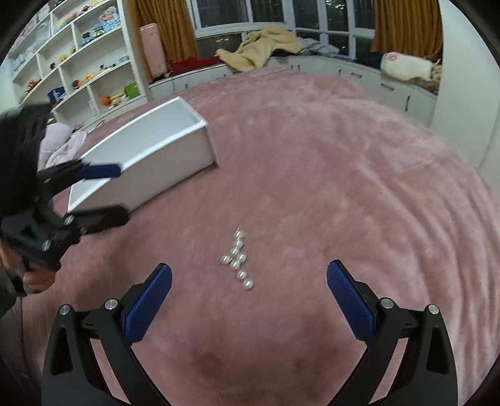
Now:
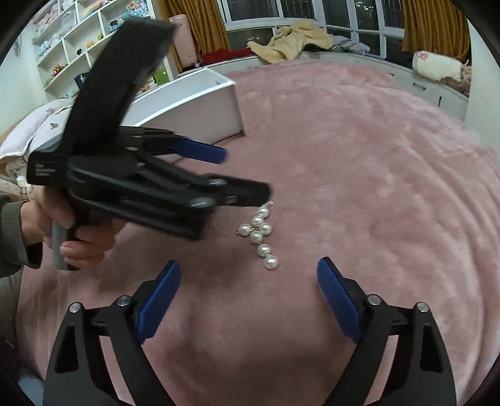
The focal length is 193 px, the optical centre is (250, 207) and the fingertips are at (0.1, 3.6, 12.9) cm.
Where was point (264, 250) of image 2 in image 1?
[241, 275]
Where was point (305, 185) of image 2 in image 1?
[272, 217]
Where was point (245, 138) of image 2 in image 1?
[218, 170]
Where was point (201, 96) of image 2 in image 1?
[176, 140]
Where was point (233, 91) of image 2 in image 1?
[205, 130]
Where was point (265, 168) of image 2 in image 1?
[237, 202]
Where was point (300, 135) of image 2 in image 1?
[267, 164]
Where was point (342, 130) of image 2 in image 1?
[305, 157]
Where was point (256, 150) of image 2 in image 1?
[228, 183]
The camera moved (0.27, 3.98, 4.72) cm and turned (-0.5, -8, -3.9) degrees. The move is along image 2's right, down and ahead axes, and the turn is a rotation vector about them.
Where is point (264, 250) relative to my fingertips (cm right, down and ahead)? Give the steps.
Match in image 1: (241, 275)
Lens distortion: too large to triangulate
Estimated depth ≈ 16.4 cm
Right of the camera = (x - centre x) · depth / focal length = (264 - 250) · 16.4 / 193 = 1.2 cm
Down from the camera = (y - centre y) · depth / focal length = (250 - 207) · 16.4 / 193 = 3.7 cm
Offset = (right, down, depth) - fingertips = (1.2, 3.7, 16.4) - (0.1, 3.6, 12.9) = (1.1, 0.1, 3.5) cm
Is that point where the fingertips would close? no
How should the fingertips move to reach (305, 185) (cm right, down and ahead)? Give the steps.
Match in image 1: (272, 217)
Lens distortion: small
Without the rotation = (272, 217) rotated by (0.5, 8, 3.9) degrees = (299, 218)
Parallax in y = 218 - 185 = 33 px
Pixels from centre = 218 - 207 = 11 px
Depth = (focal length · move down - pixels from centre · move ahead) / parallax = (193 · 3.98 - 11 · 4.72) / 33 = (768.14 - 51.92) / 33 = 716.22 / 33 = 21.7 cm
Right of the camera ≈ 6.4 cm
Down from the camera ≈ -2.5 cm
Offset = (right, down, depth) - fingertips = (6.4, -2.5, 21.7) - (0.1, 3.6, 12.9) = (6.3, -6.1, 8.8) cm
Is that point where the fingertips would close? no
